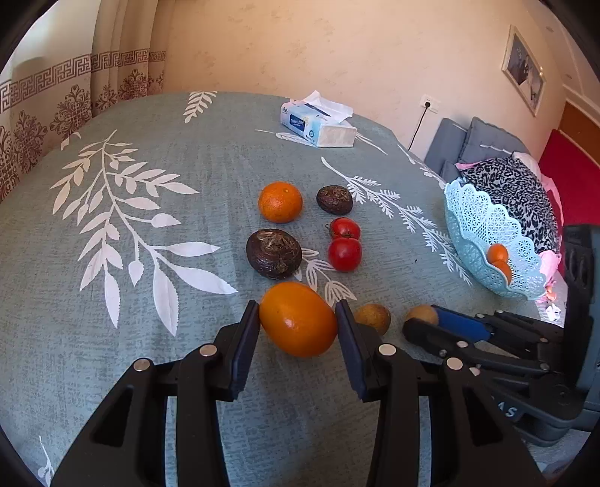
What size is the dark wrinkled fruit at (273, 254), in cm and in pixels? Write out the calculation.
Real size: about 4.0 cm
Endpoints: (246, 254), (301, 254)
Size in the image = 301 - 246 = 55 px
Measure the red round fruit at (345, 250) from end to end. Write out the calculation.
Real size: about 2.8 cm
Endpoints: (345, 237), (345, 271)
Size in the image = 271 - 237 = 34 px
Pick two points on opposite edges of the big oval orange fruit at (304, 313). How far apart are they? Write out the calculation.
Real size: about 3.3 cm
Endpoints: (273, 341), (321, 298)
Size in the image = sqrt((321 - 273)^2 + (341 - 298)^2) = 64 px
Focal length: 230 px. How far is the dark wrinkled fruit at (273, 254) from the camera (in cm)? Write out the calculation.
Depth = focal length * real size / size in the image = 230 * 4.0 / 55 = 16.7 cm
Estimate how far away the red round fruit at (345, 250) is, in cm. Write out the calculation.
Depth = focal length * real size / size in the image = 230 * 2.8 / 34 = 18.9 cm
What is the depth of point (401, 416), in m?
0.044
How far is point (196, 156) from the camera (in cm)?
26.2
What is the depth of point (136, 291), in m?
0.131
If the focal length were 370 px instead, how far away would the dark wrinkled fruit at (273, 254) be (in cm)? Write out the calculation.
Depth = focal length * real size / size in the image = 370 * 4.0 / 55 = 26.9 cm
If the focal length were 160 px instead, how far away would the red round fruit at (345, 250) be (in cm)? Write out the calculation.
Depth = focal length * real size / size in the image = 160 * 2.8 / 34 = 13.2 cm
